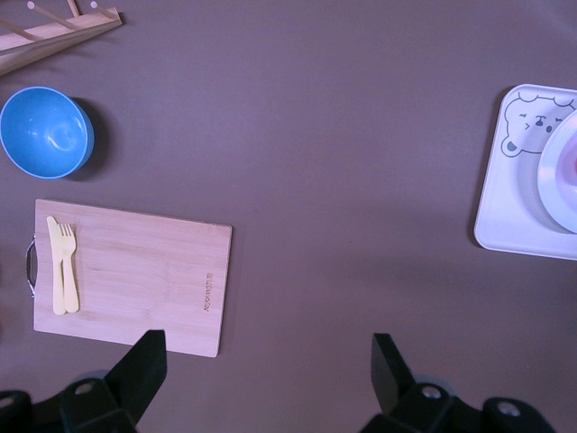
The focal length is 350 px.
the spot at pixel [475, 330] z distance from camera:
617 millimetres
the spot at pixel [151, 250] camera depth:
588 millimetres
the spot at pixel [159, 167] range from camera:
578 millimetres
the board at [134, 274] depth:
596 millimetres
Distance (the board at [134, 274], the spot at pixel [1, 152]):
298 millimetres
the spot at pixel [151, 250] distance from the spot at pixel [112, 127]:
212 millimetres
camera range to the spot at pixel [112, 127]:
569 millimetres
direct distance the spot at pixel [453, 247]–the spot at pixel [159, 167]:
514 millimetres
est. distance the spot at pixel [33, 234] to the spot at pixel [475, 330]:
791 millimetres
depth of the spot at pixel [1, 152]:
578 millimetres
